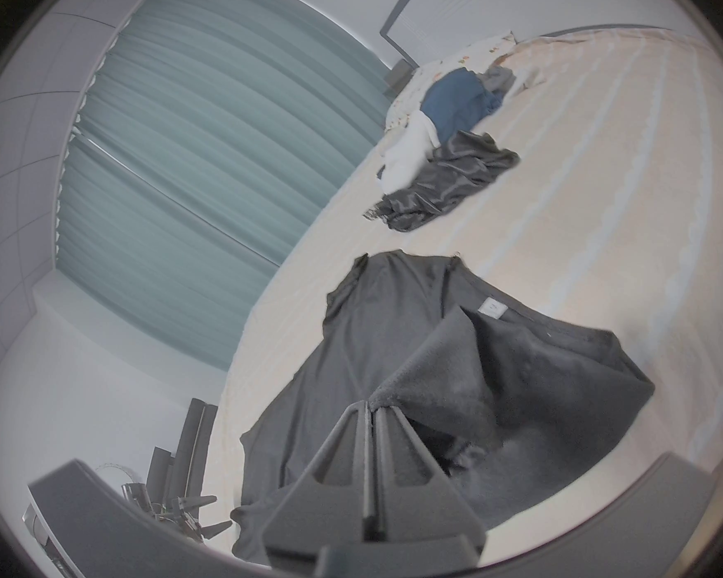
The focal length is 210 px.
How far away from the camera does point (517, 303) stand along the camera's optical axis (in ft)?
0.511

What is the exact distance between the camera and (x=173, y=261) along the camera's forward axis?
4.974 ft

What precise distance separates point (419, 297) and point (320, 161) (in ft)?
5.021

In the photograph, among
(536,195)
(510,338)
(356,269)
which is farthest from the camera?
(356,269)

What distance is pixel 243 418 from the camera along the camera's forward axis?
54.7 cm

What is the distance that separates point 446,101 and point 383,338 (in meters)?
0.454

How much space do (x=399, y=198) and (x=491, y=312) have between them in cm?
24.6

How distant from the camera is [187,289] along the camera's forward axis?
1.674 meters

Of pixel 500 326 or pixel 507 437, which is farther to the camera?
pixel 500 326

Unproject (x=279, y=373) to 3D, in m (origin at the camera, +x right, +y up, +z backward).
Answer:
(-0.205, -0.209, -0.493)

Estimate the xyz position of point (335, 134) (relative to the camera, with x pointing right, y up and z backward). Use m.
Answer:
(-0.186, 1.104, -1.325)

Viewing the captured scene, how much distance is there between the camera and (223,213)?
4.720ft

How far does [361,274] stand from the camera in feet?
1.293

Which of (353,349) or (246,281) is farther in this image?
(246,281)

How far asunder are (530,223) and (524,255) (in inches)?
1.61

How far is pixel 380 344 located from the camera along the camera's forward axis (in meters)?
0.263

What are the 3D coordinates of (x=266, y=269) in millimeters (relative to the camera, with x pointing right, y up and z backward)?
(-812, 167, -1746)

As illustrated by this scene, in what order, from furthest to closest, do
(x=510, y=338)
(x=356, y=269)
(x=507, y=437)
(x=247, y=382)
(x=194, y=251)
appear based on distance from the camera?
(x=194, y=251) → (x=247, y=382) → (x=356, y=269) → (x=510, y=338) → (x=507, y=437)

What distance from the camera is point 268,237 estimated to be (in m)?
1.612

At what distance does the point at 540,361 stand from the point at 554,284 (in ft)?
0.224

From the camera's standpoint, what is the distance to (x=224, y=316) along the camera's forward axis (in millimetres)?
1906

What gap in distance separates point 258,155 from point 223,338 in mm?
1834

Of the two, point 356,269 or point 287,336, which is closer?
point 356,269
